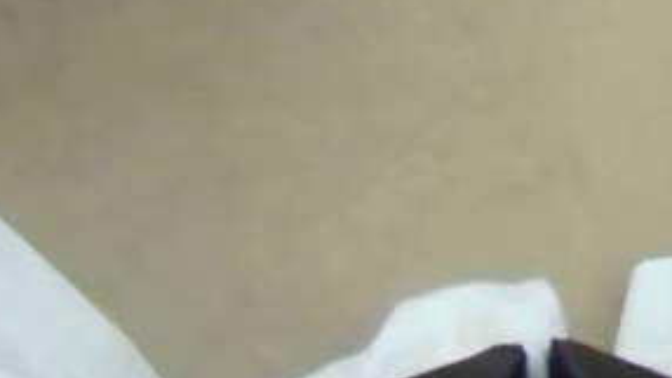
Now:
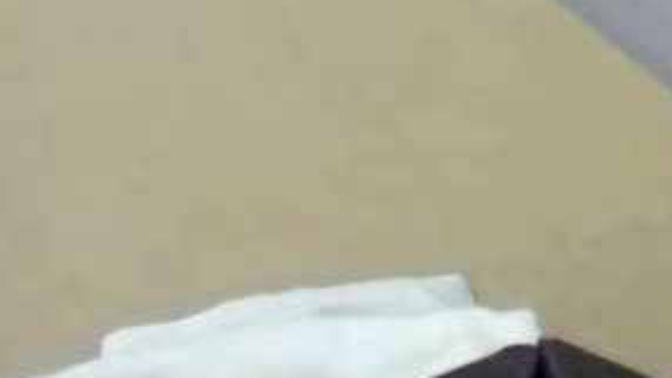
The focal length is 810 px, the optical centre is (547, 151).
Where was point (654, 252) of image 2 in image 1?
out of view
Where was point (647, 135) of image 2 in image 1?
out of view
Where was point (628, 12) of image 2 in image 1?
out of view
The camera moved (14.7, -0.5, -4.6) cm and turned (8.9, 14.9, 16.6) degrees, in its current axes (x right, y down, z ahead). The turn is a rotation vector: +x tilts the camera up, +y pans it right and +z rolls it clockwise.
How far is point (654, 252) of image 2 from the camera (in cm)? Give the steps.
Match in image 1: out of view, so can't triangulate
Depth by eye ~ 36.1 cm
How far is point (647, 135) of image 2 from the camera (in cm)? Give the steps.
Match in image 1: out of view, so can't triangulate
Depth by eye ~ 41.4 cm
